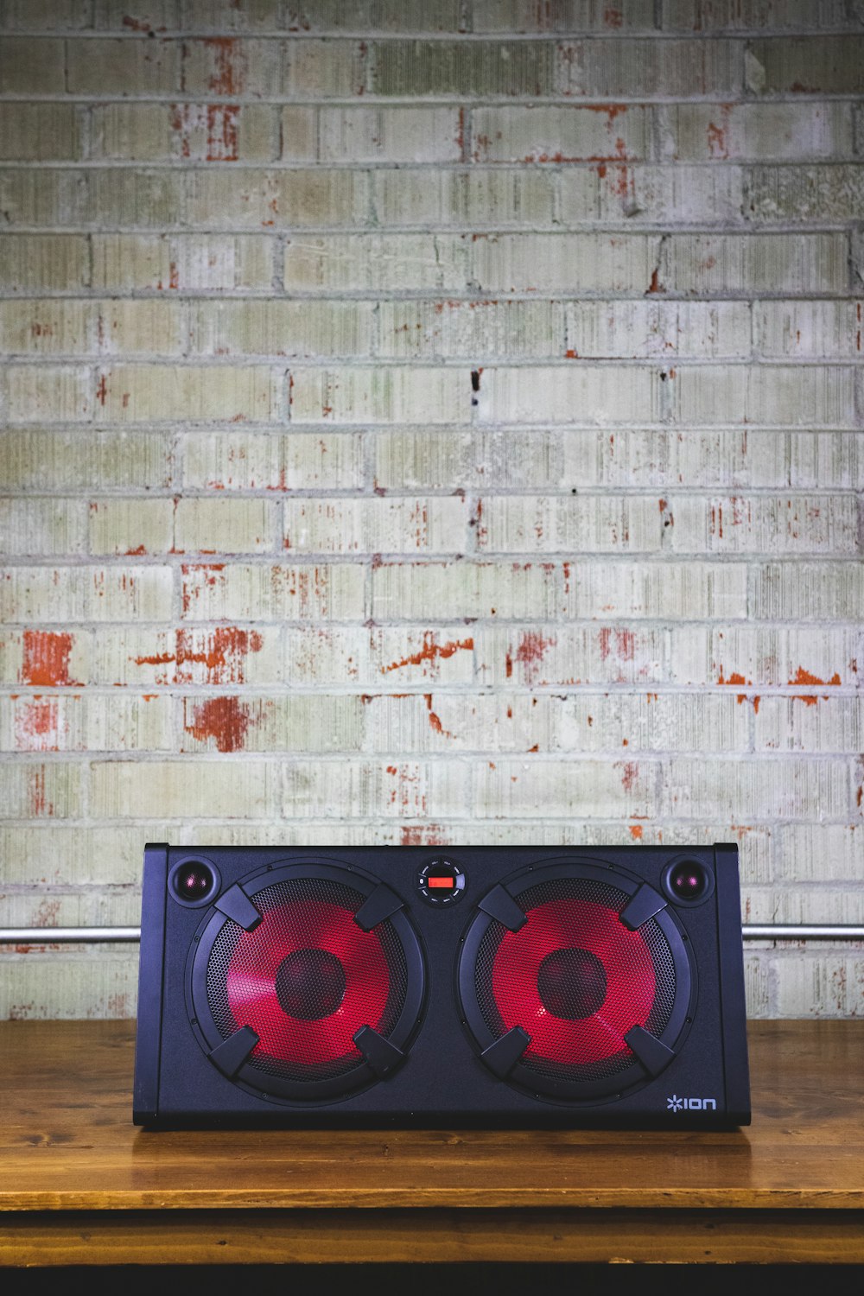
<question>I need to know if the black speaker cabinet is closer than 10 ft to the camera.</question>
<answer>yes</answer>
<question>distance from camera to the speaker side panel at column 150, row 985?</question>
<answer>5.0 ft</answer>
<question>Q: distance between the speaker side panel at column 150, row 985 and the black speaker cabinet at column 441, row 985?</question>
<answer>1.0 ft</answer>
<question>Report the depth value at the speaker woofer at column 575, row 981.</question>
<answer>5.0 ft</answer>
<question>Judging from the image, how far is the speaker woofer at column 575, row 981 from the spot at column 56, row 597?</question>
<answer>3.2 ft</answer>
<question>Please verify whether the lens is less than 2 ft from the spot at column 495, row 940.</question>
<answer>no</answer>
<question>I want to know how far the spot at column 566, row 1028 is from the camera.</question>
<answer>5.0 ft</answer>
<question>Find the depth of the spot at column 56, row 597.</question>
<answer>6.8 ft</answer>
